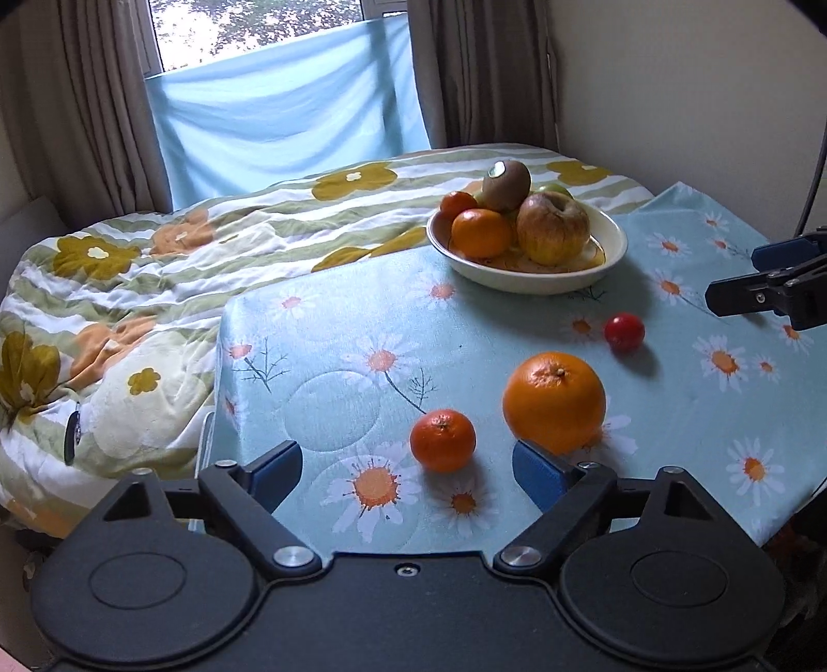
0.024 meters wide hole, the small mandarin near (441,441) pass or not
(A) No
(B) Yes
(A) No
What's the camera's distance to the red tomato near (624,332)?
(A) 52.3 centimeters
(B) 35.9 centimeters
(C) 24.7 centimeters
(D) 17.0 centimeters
(C) 24.7 centimeters
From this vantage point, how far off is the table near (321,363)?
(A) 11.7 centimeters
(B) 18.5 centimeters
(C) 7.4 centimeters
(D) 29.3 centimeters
(D) 29.3 centimeters
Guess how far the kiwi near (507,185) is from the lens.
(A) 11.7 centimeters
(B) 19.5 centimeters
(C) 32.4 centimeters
(C) 32.4 centimeters
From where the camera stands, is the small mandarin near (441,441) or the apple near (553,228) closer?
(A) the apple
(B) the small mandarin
(B) the small mandarin
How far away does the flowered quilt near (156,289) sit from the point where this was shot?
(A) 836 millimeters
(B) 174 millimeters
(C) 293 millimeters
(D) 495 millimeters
(A) 836 millimeters
